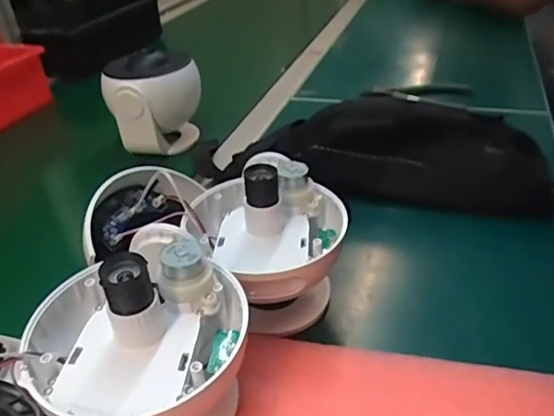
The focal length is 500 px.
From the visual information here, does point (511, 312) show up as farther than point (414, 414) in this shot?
Yes

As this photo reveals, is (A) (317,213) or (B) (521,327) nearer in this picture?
(A) (317,213)

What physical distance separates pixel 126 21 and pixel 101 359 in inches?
38.24

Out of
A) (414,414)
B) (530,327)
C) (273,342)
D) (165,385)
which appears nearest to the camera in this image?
(165,385)

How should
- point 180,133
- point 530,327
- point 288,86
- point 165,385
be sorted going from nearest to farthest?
point 165,385
point 530,327
point 180,133
point 288,86

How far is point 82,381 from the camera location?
253mm

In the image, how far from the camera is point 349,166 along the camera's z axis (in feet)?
1.662

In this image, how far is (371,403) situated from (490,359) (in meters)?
0.225

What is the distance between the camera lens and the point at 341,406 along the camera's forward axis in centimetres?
30.7

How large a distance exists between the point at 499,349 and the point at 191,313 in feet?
1.073

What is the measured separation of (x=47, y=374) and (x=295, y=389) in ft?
0.478

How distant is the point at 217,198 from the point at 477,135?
25.3 centimetres

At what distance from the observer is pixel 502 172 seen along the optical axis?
0.477 m

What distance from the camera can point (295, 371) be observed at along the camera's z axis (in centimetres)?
32.8

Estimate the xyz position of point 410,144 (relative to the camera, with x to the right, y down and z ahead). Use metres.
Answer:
(0.131, -0.062, 0.494)

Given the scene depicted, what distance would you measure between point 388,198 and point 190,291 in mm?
272

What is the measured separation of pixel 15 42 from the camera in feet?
2.926

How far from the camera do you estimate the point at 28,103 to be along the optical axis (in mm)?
760

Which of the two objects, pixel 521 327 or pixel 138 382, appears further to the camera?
pixel 521 327

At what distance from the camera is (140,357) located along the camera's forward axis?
0.264 m

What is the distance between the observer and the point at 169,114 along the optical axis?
59.5cm

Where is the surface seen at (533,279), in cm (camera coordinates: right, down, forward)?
(23.3, 6.5, 45.5)

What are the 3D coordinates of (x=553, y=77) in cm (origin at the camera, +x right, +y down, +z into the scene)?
(67.7, -31.9, 123.0)
